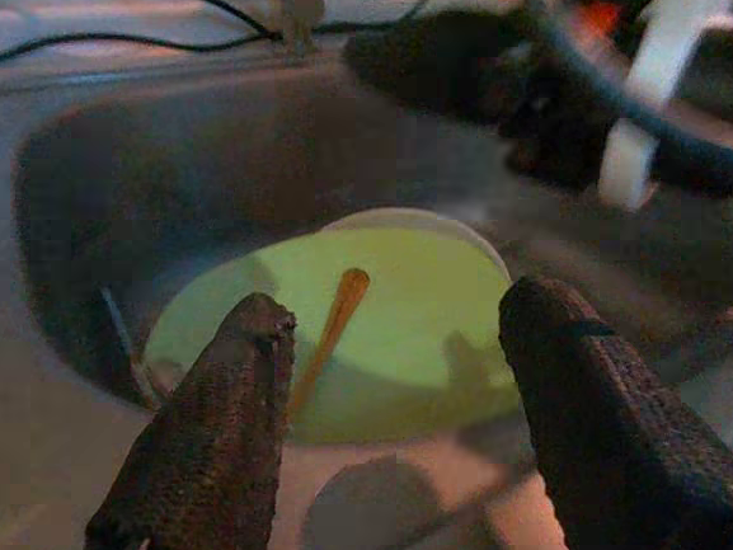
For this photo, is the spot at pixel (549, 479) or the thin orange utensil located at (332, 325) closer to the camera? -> The spot at pixel (549, 479).
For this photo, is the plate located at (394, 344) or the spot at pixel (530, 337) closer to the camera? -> The spot at pixel (530, 337).
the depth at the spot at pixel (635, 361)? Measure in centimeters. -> Maybe 7.2 cm.
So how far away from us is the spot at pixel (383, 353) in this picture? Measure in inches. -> 13.0 in, roughly.
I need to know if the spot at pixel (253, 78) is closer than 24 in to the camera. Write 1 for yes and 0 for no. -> 1
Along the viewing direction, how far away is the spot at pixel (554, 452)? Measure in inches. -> Depth: 3.2 in.
